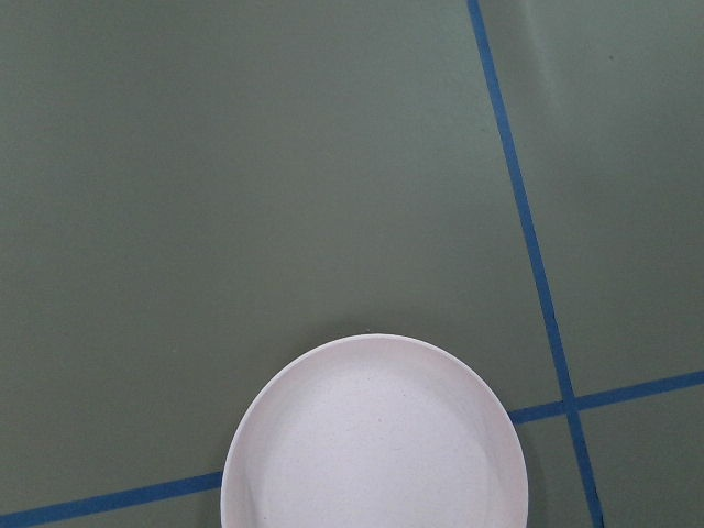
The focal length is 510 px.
Range to pixel (561, 20)? Answer in millimetres. A rough figure will do. Don't use digits.
=> Four hundred fifty-three millimetres
Range to pixel (410, 158)? Answer in millimetres. A rough figure will do. Don't use digits.
=> Four hundred six millimetres
I'd like the distance from the camera to pixel (263, 436). Answer in millimetres. A rough figure will do. Don't use digits.
=> Three hundred thirty-nine millimetres
Depth order question: does pixel (668, 396) come after pixel (256, 429) going away from the camera?
=> Yes
Does the gap between the lens and pixel (554, 142) exceed 800 millimetres?
=> No
